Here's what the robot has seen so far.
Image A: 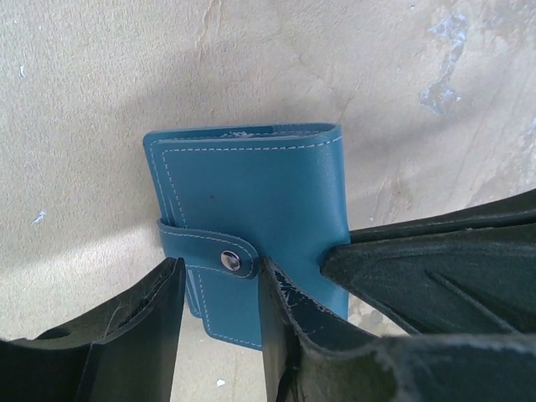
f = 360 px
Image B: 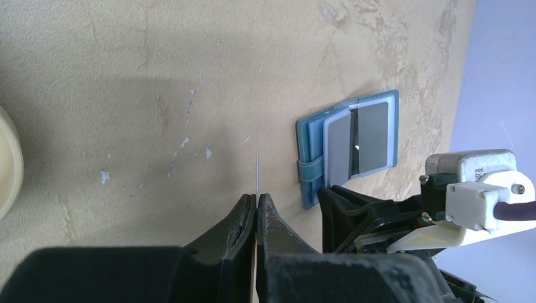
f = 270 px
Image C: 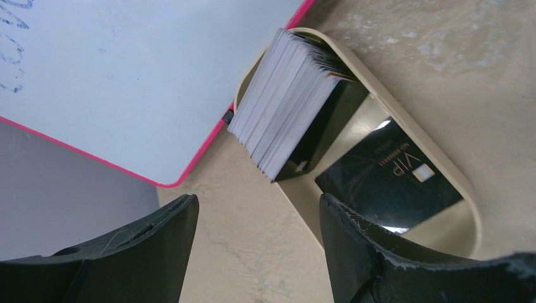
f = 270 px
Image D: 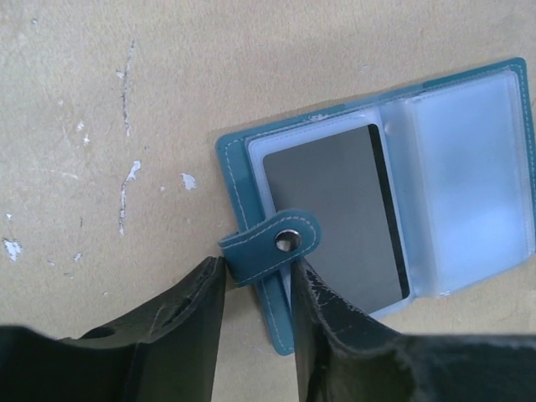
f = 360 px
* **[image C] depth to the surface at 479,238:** 17.5 centimeters
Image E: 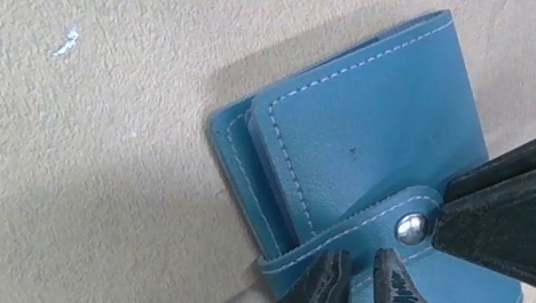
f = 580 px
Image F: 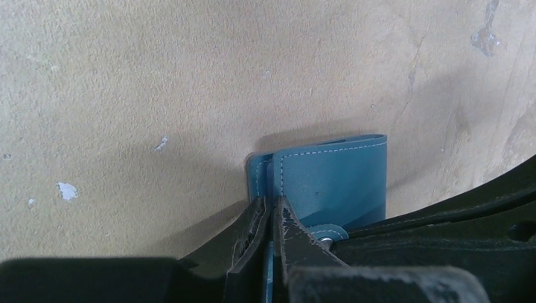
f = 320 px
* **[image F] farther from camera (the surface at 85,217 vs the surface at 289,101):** the surface at 289,101
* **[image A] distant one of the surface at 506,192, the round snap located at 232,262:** the surface at 506,192
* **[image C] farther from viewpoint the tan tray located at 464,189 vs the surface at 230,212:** the surface at 230,212
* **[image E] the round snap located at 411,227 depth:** 15.3 centimeters
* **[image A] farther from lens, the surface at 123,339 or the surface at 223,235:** the surface at 223,235
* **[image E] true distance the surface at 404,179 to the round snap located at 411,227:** 1.4 centimeters
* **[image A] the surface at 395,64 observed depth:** 20.8 centimeters
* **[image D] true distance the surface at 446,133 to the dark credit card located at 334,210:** 6.1 centimeters
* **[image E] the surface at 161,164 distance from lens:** 14.3 centimeters
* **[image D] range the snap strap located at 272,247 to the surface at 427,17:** 12.8 centimeters
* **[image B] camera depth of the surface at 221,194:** 22.3 centimeters
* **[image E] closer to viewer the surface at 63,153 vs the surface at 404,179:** the surface at 63,153
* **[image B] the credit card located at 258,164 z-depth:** 24.4 centimeters
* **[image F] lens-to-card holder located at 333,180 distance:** 16.0 centimeters
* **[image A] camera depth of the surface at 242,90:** 17.0 centimeters
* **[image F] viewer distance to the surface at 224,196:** 15.0 centimeters
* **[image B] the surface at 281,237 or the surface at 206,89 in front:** the surface at 281,237
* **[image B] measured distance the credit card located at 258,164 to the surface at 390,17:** 26.6 centimeters
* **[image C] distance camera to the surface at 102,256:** 6.5 centimeters
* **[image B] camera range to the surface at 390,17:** 34.6 centimeters
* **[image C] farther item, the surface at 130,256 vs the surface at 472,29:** the surface at 472,29
